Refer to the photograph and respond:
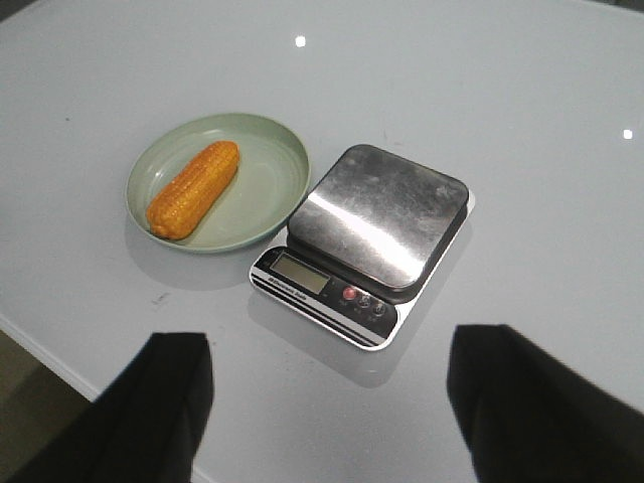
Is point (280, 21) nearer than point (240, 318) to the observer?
No

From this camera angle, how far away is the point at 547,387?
0.087 m

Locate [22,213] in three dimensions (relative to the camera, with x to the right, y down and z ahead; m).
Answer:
(-0.327, -0.018, 0.551)

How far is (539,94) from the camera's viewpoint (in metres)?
0.617

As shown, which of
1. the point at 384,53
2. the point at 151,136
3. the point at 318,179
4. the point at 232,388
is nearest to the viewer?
the point at 232,388

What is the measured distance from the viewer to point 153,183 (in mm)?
550

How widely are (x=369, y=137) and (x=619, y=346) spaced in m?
0.330

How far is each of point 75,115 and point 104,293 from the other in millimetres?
293

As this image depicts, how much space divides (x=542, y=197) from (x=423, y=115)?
6.91 inches

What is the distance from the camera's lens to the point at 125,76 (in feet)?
2.288

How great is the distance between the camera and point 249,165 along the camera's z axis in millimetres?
562

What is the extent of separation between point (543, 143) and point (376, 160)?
20.3 centimetres

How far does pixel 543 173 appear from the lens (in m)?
0.536

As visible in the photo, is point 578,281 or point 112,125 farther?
point 112,125

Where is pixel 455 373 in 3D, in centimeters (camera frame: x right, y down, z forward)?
(3.0, 3.2, 10.9)

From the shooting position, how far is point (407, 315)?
417mm

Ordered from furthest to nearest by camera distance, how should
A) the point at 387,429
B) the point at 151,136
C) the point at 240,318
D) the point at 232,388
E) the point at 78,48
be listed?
the point at 78,48 > the point at 151,136 > the point at 240,318 > the point at 232,388 > the point at 387,429

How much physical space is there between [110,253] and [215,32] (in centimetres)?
40.6

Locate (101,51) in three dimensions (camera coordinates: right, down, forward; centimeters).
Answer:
(-32.3, -26.3, 74.0)

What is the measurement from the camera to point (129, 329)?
0.454 meters

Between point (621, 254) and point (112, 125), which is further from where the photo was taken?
point (112, 125)

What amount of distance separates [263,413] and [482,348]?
332 millimetres

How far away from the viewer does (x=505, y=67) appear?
653mm
